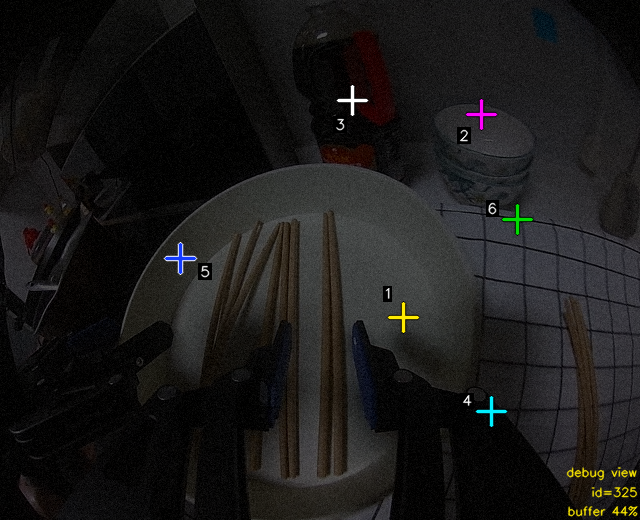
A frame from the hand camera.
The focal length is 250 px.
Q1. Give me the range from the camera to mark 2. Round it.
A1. About 19 cm

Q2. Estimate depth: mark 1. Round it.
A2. About 18 cm

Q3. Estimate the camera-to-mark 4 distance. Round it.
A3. About 5 cm

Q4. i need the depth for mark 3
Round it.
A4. About 19 cm

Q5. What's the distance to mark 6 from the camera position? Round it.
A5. About 20 cm

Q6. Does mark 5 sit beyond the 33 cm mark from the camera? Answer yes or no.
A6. No

